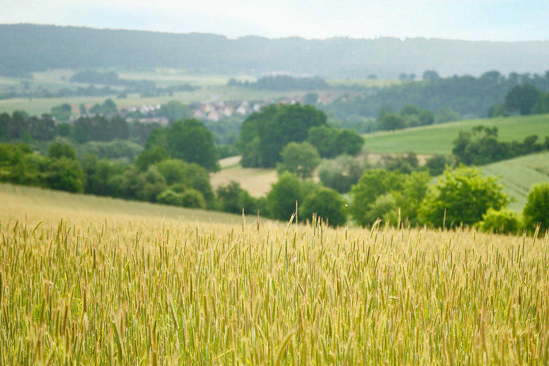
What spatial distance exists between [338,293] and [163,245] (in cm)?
126

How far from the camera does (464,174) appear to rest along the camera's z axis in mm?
35406

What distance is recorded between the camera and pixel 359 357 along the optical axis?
5.72ft

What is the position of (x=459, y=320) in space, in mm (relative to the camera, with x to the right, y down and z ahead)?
(988, 736, 2270)

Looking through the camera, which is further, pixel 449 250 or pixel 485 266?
pixel 449 250

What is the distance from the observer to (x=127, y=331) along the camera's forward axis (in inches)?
86.7

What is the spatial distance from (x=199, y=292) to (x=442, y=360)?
151 centimetres

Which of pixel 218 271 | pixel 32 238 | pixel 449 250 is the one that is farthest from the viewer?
pixel 32 238

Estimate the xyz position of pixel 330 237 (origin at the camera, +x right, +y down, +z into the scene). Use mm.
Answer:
(497, 489, 3795)

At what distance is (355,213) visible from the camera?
187ft

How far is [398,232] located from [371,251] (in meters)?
0.38

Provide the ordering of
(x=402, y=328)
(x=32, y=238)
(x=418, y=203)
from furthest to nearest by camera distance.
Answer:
(x=418, y=203) > (x=32, y=238) > (x=402, y=328)

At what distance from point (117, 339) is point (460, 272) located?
208 cm

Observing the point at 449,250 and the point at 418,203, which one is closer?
the point at 449,250

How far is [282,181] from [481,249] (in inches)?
2635

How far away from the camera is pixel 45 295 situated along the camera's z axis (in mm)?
2209

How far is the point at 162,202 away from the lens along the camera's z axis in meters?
63.0

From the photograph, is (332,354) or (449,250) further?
(449,250)

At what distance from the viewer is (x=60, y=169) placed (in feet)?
204

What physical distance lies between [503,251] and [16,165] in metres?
69.3

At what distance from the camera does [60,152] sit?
72.5 metres

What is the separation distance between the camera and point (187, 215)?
154 feet

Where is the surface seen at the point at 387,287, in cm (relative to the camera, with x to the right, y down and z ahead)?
(66, 60, 246)
